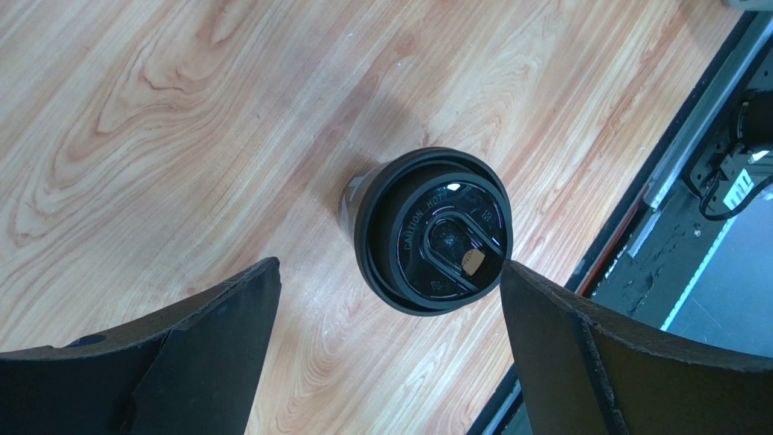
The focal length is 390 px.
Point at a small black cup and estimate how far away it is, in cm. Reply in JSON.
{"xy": [425, 206], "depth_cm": 18.5}
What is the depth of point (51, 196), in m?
0.22
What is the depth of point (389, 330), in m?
0.32
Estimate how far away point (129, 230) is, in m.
0.24
